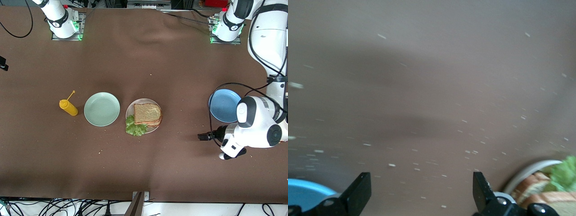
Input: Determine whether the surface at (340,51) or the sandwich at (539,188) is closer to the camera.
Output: The surface at (340,51).
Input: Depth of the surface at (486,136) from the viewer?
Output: 30.6 cm.
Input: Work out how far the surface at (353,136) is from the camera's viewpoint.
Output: 24.1 cm.
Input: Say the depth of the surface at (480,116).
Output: 28.8 cm.
